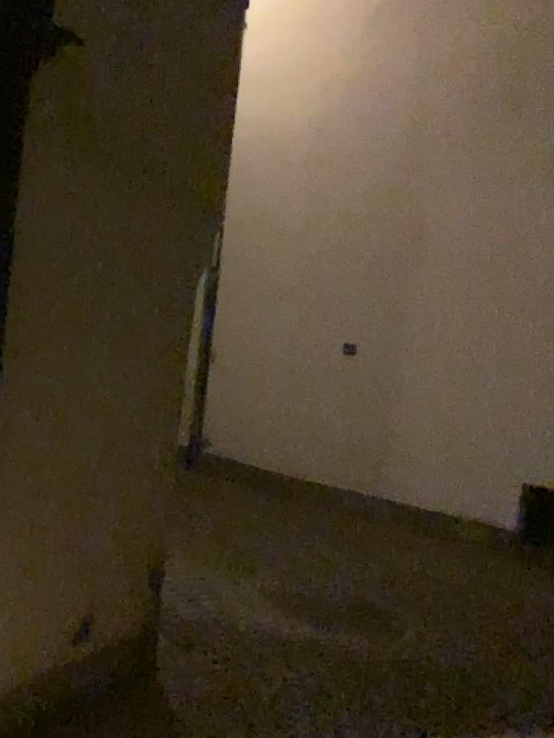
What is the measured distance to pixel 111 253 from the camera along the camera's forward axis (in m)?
4.59

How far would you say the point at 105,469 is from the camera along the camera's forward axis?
185 inches

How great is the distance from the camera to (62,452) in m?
4.46

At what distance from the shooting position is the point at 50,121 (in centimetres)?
418
